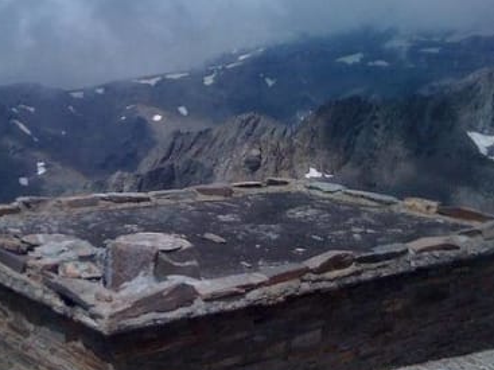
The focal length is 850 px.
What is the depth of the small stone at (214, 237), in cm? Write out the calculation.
Edge pixels: (203, 234), (226, 242)
Physical size ≈ 27.6 cm
Apparent size = √((226 − 203)² + (242 − 234)²) = 24 px
Distance = focal length × physical size / apparent size = 850 × 27.6 / 24 = 977.5 cm
